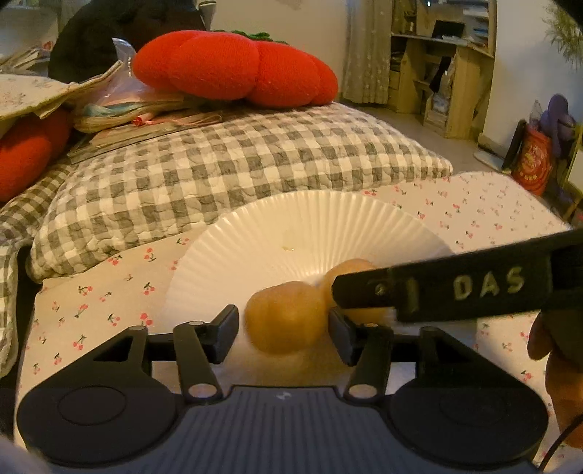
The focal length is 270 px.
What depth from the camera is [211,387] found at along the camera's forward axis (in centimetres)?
6.2

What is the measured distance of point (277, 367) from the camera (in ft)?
0.51

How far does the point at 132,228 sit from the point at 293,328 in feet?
0.66

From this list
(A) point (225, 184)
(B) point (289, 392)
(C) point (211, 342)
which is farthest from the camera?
(A) point (225, 184)

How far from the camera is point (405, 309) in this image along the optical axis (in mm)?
76

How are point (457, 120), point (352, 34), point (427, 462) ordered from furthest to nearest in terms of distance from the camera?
point (352, 34) > point (457, 120) > point (427, 462)

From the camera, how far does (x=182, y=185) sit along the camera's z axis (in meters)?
0.26

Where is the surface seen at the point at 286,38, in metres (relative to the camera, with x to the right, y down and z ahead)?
(0.021, -1.580, 1.585)

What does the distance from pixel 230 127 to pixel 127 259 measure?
20.9 centimetres

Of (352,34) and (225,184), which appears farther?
(352,34)

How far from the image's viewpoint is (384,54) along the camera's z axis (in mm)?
1595

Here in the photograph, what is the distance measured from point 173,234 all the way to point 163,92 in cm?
28.3

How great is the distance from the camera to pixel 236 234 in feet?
0.71

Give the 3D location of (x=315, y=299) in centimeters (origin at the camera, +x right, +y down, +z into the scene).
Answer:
(1.8, 2.8, 15.1)

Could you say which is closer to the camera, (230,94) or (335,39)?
(230,94)

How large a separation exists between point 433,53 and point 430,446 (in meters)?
2.38

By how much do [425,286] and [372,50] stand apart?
2.23 m

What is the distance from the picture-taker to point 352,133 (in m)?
0.32

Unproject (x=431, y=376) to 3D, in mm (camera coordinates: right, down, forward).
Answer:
(40, 34, 60)

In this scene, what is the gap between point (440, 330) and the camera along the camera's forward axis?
8.7cm

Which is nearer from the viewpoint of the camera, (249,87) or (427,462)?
(427,462)

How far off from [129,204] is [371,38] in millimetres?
2150

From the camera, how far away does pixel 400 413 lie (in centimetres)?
4.9
